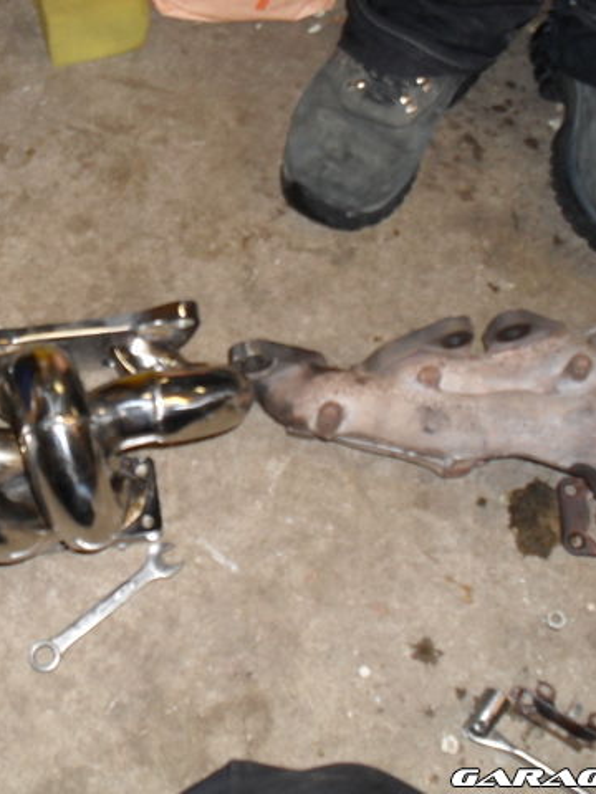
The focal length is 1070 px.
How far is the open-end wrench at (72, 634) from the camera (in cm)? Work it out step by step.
Edges: (31, 667), (169, 544)
Physical size across the view ≈ 15.3 cm
Apparent size = sqrt((169 - 31)^2 + (667 - 544)^2) = 185 px
Distance from the camera = focal length * physical size / apparent size = 1070 * 15.3 / 185 = 88.5 cm
